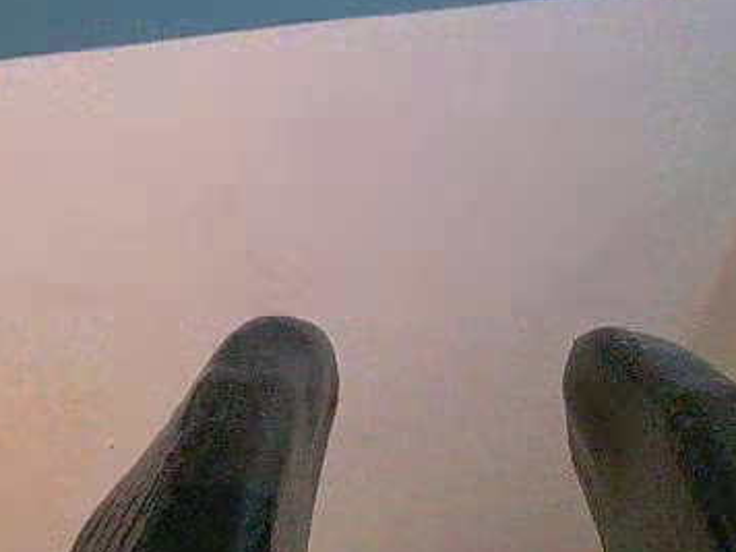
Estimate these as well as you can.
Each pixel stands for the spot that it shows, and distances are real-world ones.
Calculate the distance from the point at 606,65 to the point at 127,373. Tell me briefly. About 21.4 cm apart.
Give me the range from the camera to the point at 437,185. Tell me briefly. 32.2 cm, roughly.
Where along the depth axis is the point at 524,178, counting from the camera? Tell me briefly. The point at 524,178 sits about 34.2 cm away.
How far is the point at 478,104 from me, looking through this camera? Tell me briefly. Roughly 30.5 cm from the viewpoint.
